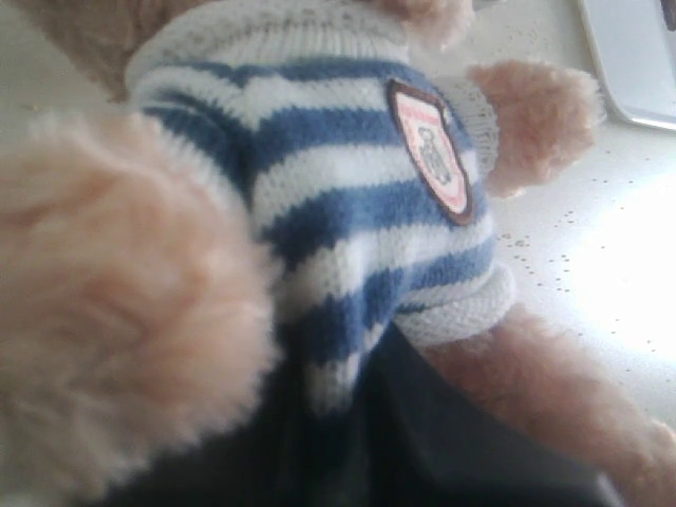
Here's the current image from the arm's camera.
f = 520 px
(1) What is the distance between the camera and the surface at (665, 108)? Answer in a sentence.
Solution: The distance from the camera to the surface at (665, 108) is 18.2 inches.
(2) What's the camera depth reading for the surface at (563, 52)? Answer in a sentence.
Solution: The surface at (563, 52) is at a depth of 15.5 inches.
(3) What is the depth value of the surface at (528, 228)? Answer in a sentence.
Solution: The depth of the surface at (528, 228) is 12.7 inches.
(4) Looking at this photo, would you say the surface at (650, 266) is nearer to the camera than the surface at (646, 92)? (yes/no)
Solution: Yes.
(5) Find the real distance, not the image one, between the surface at (650, 266) and the surface at (513, 264). Answer in a sentence.
Solution: distance from the surface at (650, 266) to the surface at (513, 264) is roughly 5.8 inches
(6) Which of these two is further from the camera: the surface at (26, 36), the surface at (513, 264)? Answer in a sentence.
Solution: As for the surface at (26, 36) and the surface at (513, 264), the farther away is the surface at (513, 264).
(7) Can you estimate how far the surface at (528, 228) is from the surface at (563, 52)? Answer in a sentence.
Solution: The real-world distance between the surface at (563, 52) and the surface at (528, 228) is approximately 6.3 inches.
(8) Tell me the distance between the surface at (26, 36) and the surface at (665, 108). Answer in a sentence.
Solution: In the real scene, the surface at (26, 36) and the surface at (665, 108) are separated by 19.2 inches, point to point.
